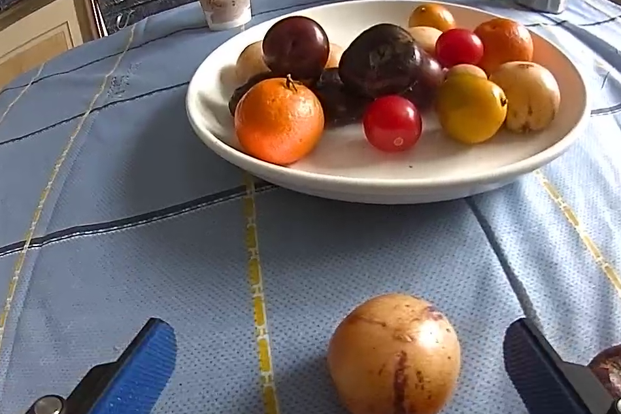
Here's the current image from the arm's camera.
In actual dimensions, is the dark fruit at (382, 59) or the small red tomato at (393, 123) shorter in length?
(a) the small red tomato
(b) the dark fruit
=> a
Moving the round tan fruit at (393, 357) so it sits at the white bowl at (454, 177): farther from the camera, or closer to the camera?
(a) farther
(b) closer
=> a
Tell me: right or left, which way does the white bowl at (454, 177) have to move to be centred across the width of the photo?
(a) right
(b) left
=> b
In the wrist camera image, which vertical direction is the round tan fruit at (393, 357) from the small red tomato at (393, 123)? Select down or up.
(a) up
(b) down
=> b
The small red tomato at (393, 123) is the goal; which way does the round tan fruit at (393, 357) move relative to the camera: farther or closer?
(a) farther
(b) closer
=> a
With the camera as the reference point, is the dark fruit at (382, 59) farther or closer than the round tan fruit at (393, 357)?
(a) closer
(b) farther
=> b
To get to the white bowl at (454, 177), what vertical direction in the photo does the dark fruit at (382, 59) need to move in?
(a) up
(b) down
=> b
